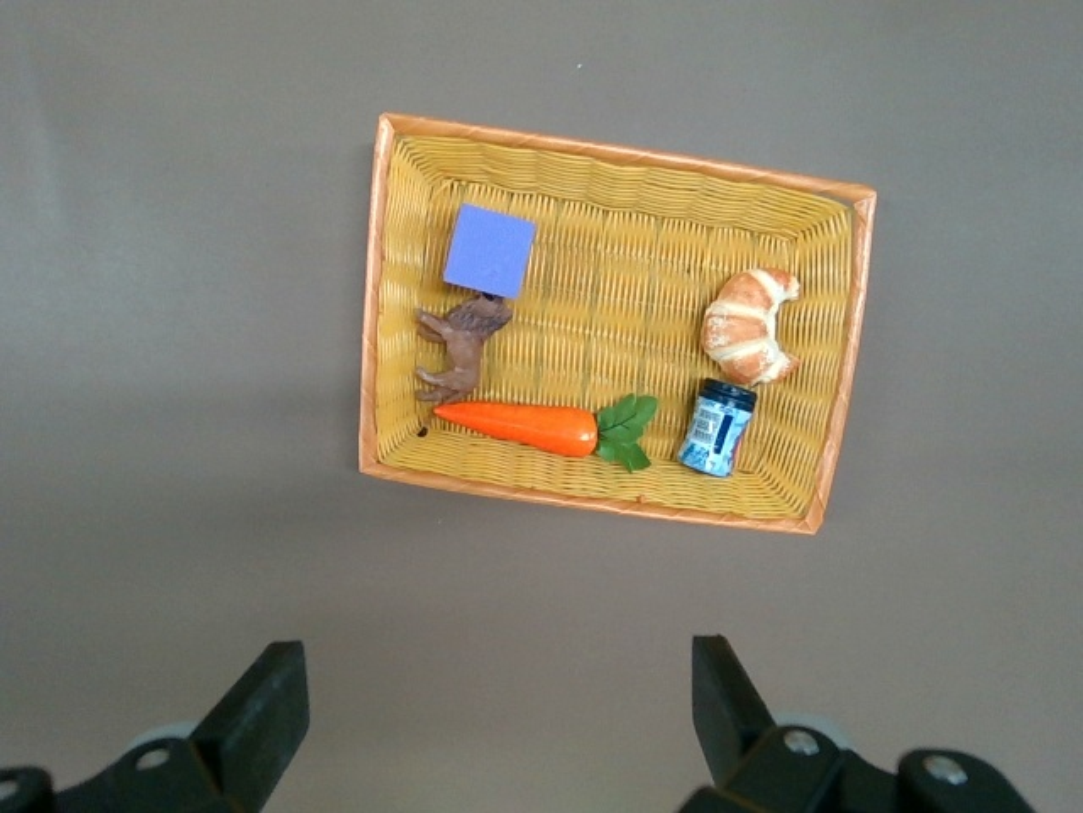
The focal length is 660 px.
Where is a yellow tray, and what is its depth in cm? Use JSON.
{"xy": [610, 195], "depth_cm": 54.4}
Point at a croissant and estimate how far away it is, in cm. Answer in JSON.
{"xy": [752, 326], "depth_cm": 53.8}
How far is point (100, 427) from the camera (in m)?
0.58
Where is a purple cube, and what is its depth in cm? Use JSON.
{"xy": [489, 251], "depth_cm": 50.4}
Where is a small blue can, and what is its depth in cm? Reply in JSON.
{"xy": [718, 427], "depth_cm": 55.1}
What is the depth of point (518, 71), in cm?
55.1
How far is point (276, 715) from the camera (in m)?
0.13
